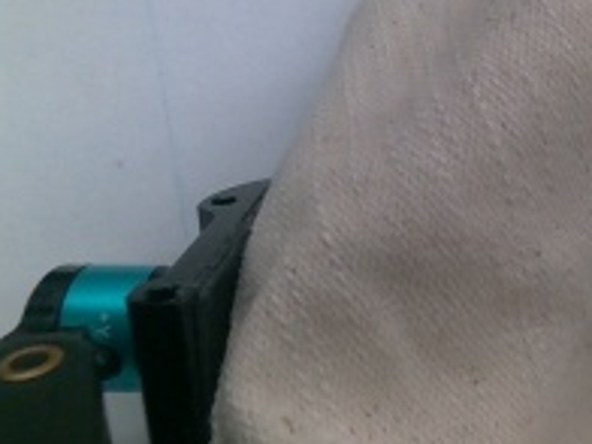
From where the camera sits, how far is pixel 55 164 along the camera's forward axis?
123 mm

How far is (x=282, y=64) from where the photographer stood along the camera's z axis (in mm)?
124

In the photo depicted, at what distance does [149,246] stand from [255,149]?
2.4 cm

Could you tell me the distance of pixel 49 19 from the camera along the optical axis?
5.31 inches

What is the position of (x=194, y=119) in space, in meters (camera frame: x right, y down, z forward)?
(-0.018, -0.019, 0.122)

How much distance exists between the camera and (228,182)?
0.117 metres

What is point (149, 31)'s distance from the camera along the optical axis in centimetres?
13.1

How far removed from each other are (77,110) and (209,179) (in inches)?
1.15

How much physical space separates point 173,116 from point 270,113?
0.017 meters

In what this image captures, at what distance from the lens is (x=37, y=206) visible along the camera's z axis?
12.1cm

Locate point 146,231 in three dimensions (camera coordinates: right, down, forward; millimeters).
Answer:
(-24, 1, 116)

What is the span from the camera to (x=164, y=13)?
13.2cm

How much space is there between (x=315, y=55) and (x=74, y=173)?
47 millimetres

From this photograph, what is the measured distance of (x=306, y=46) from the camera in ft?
0.409

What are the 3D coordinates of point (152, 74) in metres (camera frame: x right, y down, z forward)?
(-0.026, -0.028, 0.127)

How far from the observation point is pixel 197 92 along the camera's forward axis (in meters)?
0.124

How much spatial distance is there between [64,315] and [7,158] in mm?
59
